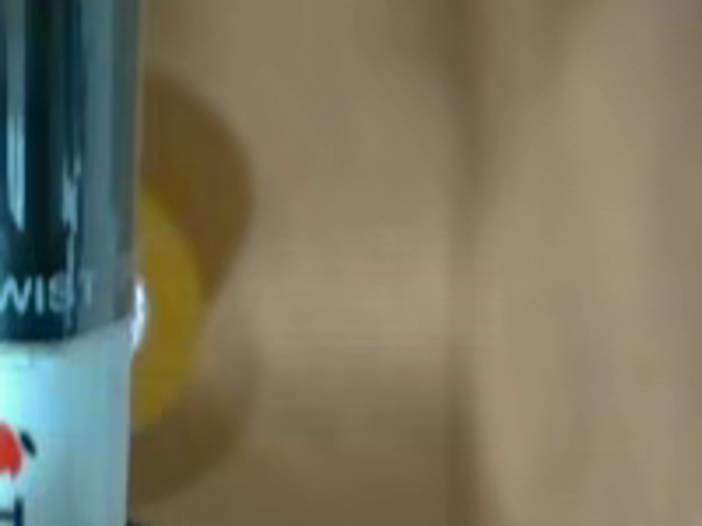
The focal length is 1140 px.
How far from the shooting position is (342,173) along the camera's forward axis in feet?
0.723

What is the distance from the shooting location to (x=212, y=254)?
0.716 feet

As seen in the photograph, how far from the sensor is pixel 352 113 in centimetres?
21.8

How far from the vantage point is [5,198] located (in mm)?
69

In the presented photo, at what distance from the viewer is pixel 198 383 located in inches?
8.89

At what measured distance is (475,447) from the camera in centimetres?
23.8

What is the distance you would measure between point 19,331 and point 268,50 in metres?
0.146

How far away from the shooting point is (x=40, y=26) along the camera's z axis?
6.6 centimetres

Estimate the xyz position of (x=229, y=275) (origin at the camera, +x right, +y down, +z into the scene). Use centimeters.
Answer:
(-2.3, 0.2, 22.0)

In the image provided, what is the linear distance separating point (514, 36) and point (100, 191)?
14.8 cm

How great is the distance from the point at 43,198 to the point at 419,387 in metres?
0.171

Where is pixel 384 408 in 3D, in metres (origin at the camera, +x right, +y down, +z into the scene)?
(0.005, 0.028, 0.235)

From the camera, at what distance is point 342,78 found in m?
0.215

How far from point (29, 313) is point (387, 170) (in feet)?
0.507

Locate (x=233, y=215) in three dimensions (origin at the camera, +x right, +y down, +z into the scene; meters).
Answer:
(-0.023, -0.009, 0.217)

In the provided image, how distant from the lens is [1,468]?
74mm

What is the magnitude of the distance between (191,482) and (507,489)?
59 mm
